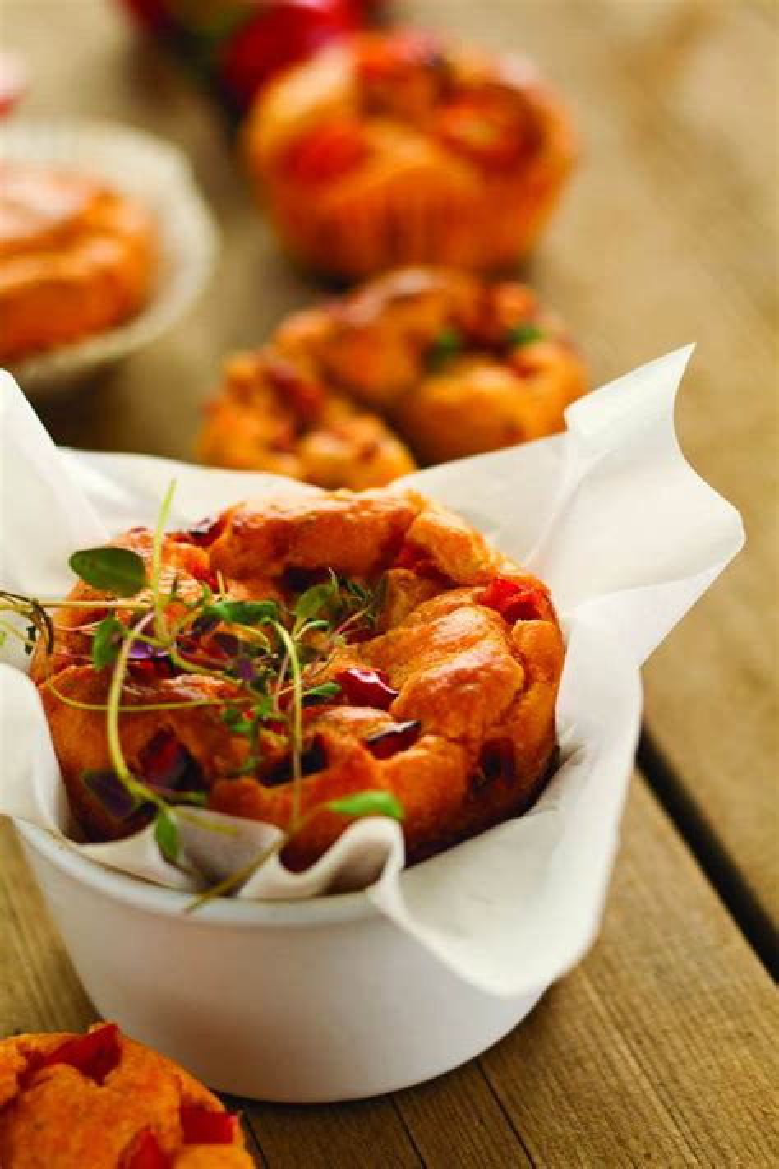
Query: How far does the camera sit from pixel 147,969?
Result: Around 35.6 centimetres
Query: Quick check: how far is the green leaf garnish seen at 367,804 from the white ceramic bowl seen at 265,987?
Result: Around 3.4 centimetres
Query: What distance is the blurred muffin in background seen at 395,382 from the camera at?
Result: Around 49.7 centimetres
Query: How far from the camera would you say the muffin seen at 313,673 is?
Result: Around 35.7 centimetres
Query: I want the one farther from the camera, the muffin in paper liner seen at 408,155 or the white ceramic bowl seen at 265,987.
Result: The muffin in paper liner
Query: For this photo, is the green leaf garnish seen at 367,804 or pixel 400,300 closer to the camera?
Result: The green leaf garnish seen at 367,804
Query: Range to pixel 293,898?
Result: Around 34.1 centimetres
Query: I want to know how far pixel 493,308 is from the camera.
Result: Around 50.8 centimetres
